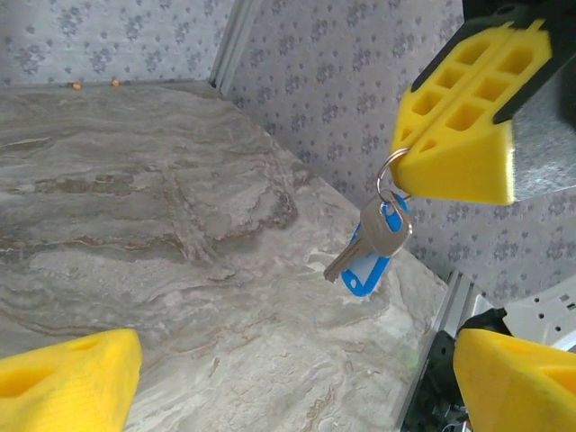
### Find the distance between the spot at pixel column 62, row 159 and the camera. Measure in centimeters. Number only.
48

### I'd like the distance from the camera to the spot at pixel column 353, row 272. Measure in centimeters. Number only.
15

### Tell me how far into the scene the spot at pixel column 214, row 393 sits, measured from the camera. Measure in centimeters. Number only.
36

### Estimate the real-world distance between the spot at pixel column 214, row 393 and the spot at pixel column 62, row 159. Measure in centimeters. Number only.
37

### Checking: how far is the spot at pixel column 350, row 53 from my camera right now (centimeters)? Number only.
73

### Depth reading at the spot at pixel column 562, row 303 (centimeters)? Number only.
37

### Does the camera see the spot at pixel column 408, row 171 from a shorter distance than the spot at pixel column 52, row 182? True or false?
true

